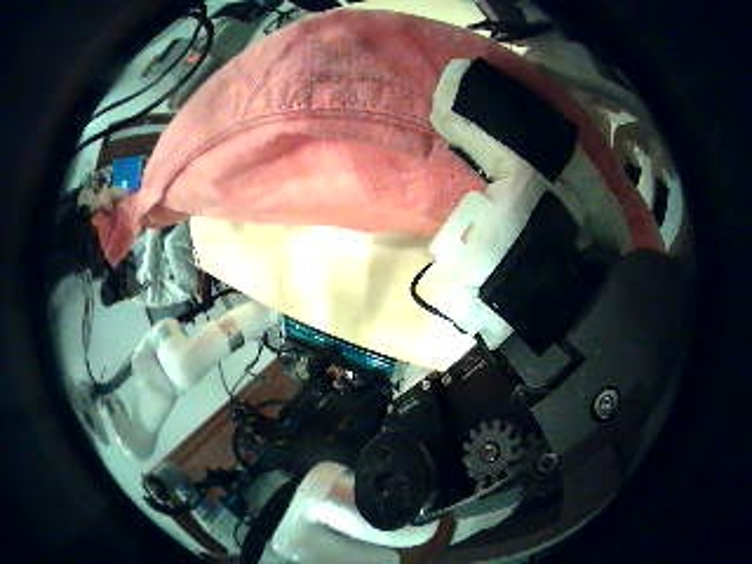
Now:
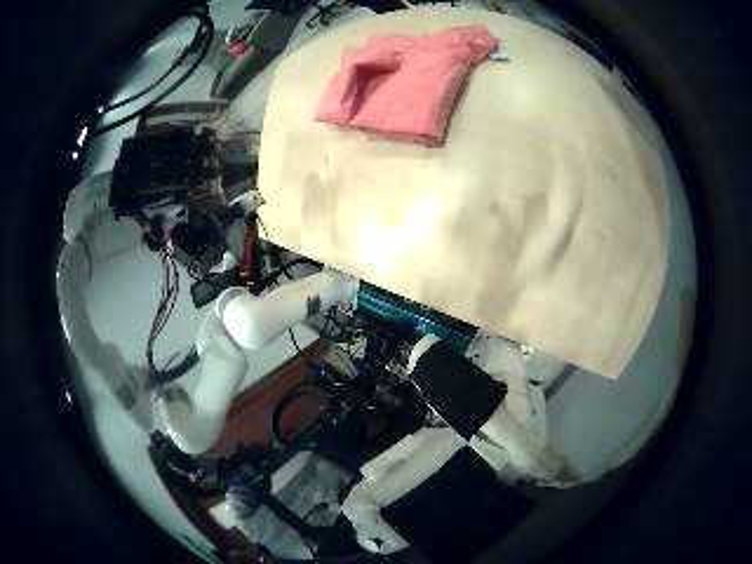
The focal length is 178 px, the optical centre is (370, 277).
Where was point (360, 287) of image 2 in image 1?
[284, 317]
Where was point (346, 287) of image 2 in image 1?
[271, 317]
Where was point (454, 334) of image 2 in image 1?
[375, 361]
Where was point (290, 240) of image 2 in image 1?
[215, 269]
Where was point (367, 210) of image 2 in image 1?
[270, 242]
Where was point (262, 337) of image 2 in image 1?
[188, 375]
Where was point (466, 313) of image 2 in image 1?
[375, 344]
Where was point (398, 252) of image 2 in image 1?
[301, 285]
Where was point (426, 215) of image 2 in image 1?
[319, 246]
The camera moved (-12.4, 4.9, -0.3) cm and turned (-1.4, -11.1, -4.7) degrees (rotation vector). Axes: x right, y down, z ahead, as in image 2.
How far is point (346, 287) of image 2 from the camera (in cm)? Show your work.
In image 1: (271, 317)
Lens distortion: too large to triangulate
Depth by eye ≈ 48.8 cm
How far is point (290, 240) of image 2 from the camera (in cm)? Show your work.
In image 1: (215, 269)
Lens distortion: too large to triangulate
Depth by eye ≈ 54.7 cm
